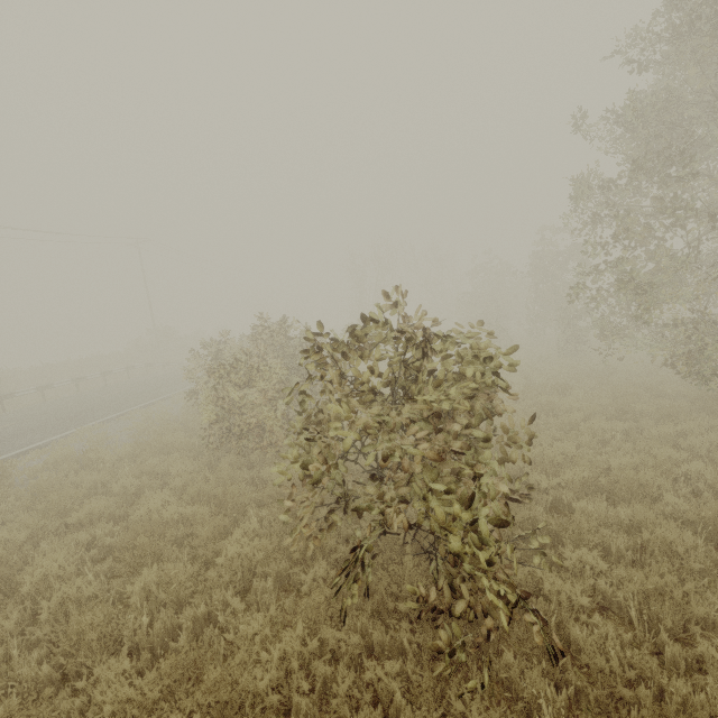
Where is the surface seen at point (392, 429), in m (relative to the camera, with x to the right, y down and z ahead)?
(0.32, 0.67, 3.43)

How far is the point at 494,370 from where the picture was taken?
158 inches

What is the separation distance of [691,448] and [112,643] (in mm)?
10308

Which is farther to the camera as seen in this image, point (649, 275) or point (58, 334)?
point (58, 334)

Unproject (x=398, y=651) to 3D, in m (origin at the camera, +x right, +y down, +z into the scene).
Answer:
(0.43, 3.16, 3.88)

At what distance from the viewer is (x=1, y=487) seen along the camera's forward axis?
26.0ft

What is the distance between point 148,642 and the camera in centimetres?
410

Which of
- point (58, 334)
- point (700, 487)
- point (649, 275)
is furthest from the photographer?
point (58, 334)

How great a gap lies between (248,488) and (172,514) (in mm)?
1534

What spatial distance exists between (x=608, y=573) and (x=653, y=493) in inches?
104

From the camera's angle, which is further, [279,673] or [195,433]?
[195,433]

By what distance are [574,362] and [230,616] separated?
1713 centimetres

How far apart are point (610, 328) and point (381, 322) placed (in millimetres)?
12459

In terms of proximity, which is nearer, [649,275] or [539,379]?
[649,275]

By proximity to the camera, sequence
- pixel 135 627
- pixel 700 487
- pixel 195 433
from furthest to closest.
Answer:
pixel 195 433
pixel 700 487
pixel 135 627

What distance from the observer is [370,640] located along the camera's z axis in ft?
13.2

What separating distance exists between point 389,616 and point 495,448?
17.6 feet

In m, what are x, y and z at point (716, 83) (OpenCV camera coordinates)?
(8.58, -6.62, 8.62)

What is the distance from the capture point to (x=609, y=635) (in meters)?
3.52

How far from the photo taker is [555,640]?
2998 millimetres

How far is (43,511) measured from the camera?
7.49 m

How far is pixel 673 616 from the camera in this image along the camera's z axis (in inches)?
150

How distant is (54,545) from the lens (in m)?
5.98
